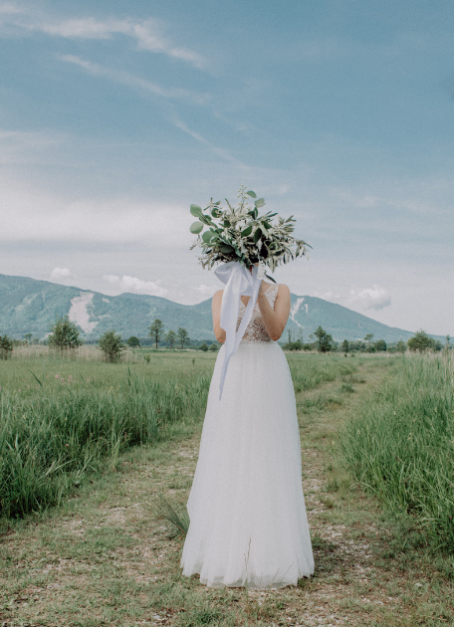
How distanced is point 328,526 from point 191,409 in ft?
20.8

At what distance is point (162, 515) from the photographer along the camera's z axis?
534 cm

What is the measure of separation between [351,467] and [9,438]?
461cm

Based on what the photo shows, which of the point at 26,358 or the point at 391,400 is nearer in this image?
the point at 391,400

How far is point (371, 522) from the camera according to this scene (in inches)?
202

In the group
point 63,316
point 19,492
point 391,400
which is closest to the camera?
point 19,492

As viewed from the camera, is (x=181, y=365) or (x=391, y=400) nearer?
(x=391, y=400)

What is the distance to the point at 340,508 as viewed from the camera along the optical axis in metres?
5.62

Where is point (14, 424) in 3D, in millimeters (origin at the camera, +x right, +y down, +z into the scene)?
(-2827, 1481, 6394)

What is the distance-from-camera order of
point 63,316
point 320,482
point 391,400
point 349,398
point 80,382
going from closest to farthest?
point 320,482 → point 391,400 → point 80,382 → point 349,398 → point 63,316

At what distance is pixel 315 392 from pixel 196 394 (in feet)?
18.5

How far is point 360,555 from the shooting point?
14.2 ft

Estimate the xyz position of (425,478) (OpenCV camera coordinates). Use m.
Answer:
(2.17, 1.80, 5.07)

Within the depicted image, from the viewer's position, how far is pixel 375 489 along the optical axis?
5798 mm

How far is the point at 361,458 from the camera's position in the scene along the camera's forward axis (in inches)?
256

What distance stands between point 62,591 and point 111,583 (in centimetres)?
37

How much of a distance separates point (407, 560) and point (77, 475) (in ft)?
14.5

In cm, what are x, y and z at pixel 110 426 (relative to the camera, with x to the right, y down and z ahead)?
(-205, 199, 839)

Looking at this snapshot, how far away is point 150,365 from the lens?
25.6 meters

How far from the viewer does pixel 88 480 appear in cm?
670

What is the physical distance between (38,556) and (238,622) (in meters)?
2.22

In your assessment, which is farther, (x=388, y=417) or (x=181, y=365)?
(x=181, y=365)

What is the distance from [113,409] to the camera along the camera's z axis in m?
8.54
